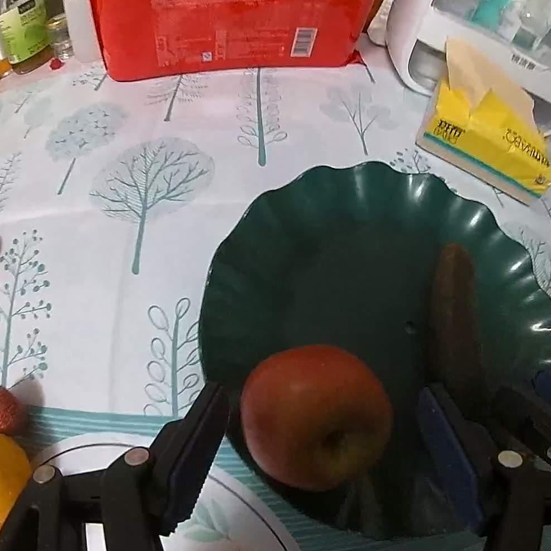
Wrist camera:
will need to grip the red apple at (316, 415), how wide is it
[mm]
62 millimetres
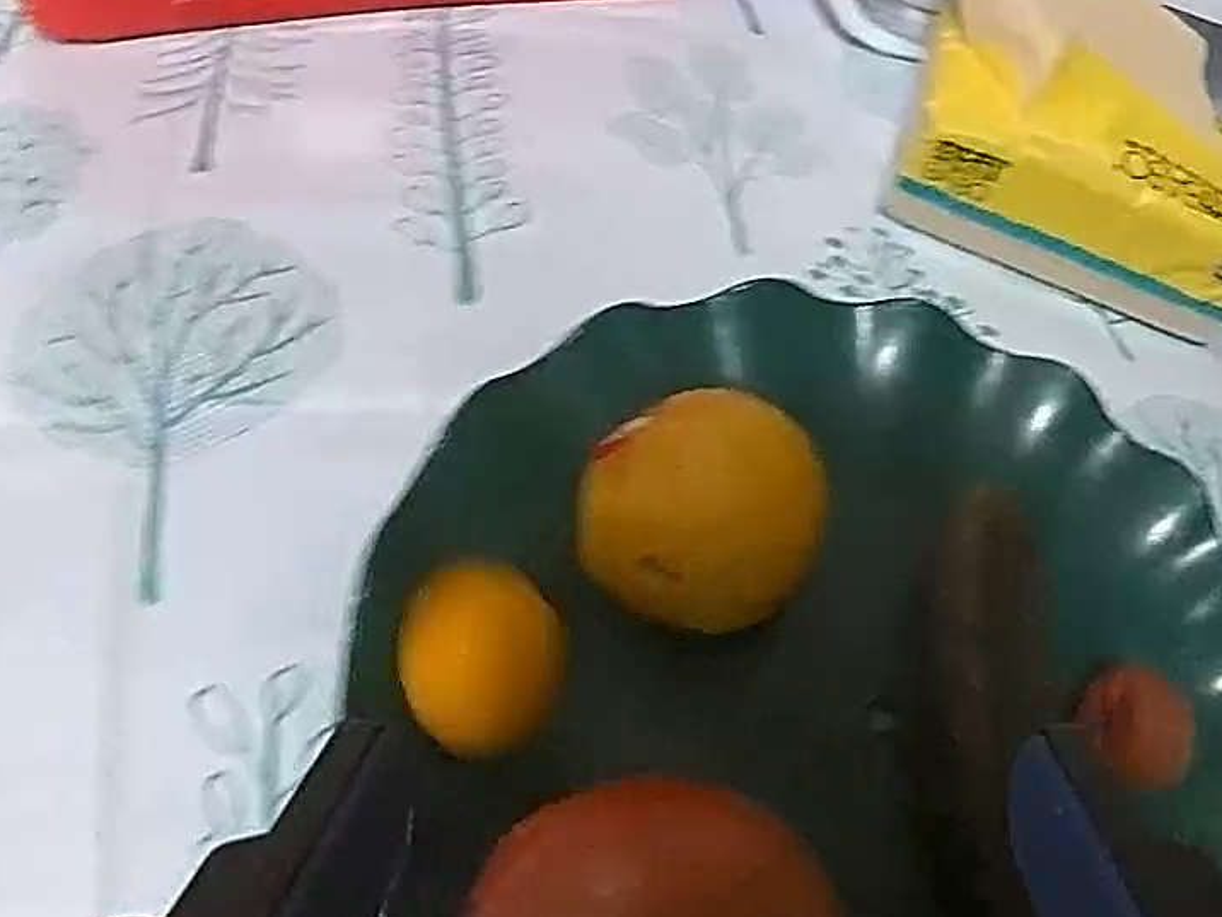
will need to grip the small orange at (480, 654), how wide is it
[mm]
34 millimetres
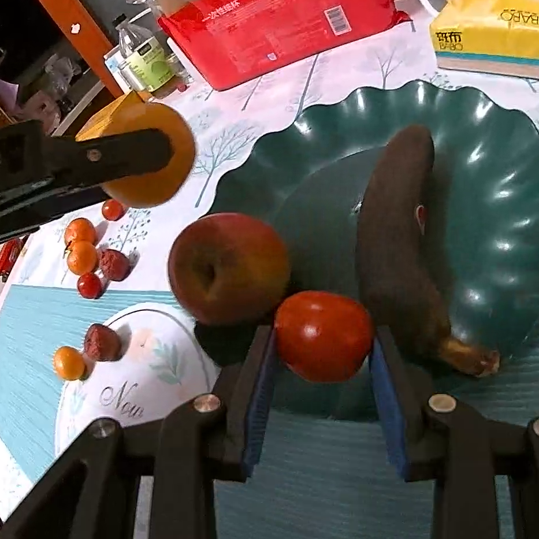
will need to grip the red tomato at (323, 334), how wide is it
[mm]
31 millimetres
